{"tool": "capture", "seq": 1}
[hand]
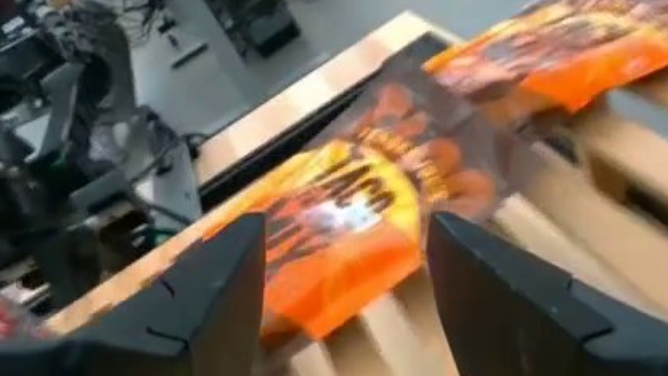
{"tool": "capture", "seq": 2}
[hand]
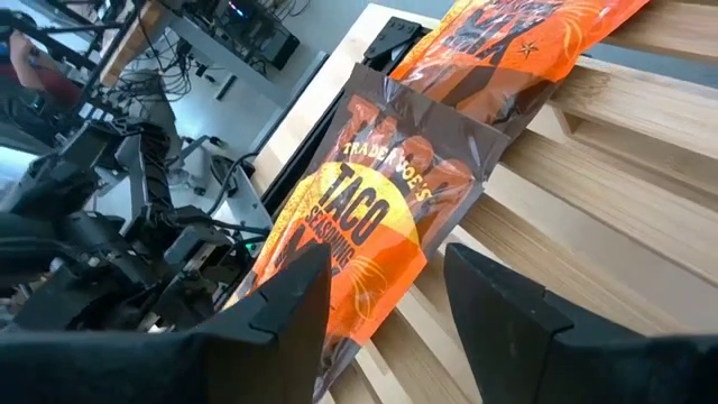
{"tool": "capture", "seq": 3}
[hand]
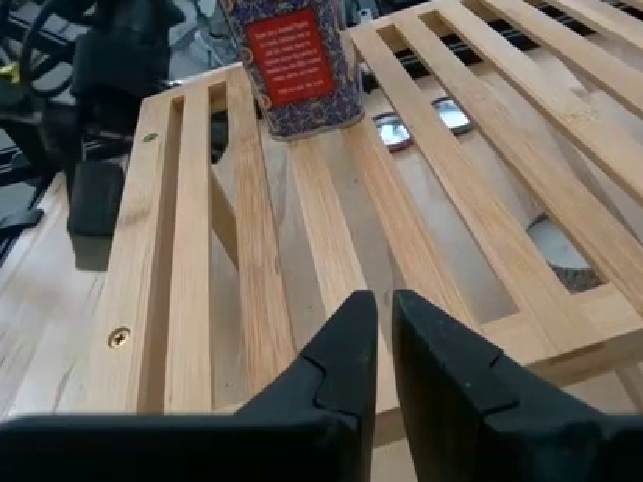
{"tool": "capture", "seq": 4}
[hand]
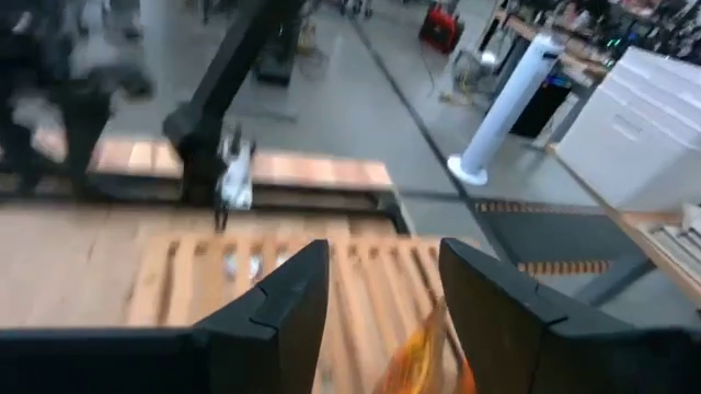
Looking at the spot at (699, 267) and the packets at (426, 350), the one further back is the spot at (699, 267).
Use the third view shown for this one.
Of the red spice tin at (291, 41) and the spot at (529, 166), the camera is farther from the red spice tin at (291, 41).
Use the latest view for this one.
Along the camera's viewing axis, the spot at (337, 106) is 260 centimeters out.
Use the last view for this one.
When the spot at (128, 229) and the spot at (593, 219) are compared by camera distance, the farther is the spot at (593, 219).
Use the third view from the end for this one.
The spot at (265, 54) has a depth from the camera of 223 centimeters.
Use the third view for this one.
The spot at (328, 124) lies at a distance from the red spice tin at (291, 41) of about 4 centimeters.
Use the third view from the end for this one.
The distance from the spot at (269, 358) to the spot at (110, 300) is 30 centimeters.
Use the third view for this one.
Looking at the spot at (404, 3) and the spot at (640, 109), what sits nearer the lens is the spot at (640, 109).
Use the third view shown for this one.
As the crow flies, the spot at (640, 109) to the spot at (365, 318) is 17 centimeters.
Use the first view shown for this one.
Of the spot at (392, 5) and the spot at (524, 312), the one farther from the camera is the spot at (392, 5).
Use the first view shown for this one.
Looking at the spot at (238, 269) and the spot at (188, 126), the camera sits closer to the spot at (238, 269).
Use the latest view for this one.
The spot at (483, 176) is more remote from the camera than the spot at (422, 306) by 207 centimeters.
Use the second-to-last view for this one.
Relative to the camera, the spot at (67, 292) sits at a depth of 48 centimeters.
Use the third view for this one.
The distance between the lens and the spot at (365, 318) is 9 centimeters.
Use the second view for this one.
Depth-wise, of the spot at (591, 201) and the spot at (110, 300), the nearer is the spot at (591, 201).
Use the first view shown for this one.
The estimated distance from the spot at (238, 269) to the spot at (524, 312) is 4 centimeters.
